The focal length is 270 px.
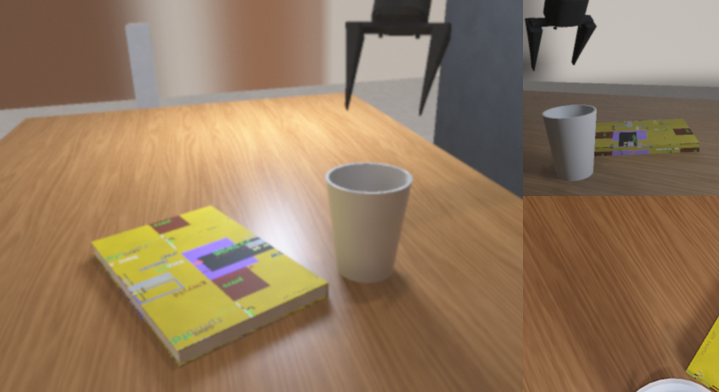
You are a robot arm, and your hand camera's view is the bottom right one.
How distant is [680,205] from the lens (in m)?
0.373

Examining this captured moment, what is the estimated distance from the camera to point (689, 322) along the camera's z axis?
0.977 feet

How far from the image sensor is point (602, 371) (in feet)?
0.934

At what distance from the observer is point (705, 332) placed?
291 millimetres

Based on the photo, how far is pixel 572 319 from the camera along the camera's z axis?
314 millimetres

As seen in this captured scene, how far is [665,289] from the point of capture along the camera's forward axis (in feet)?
1.046

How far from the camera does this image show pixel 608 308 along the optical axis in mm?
315
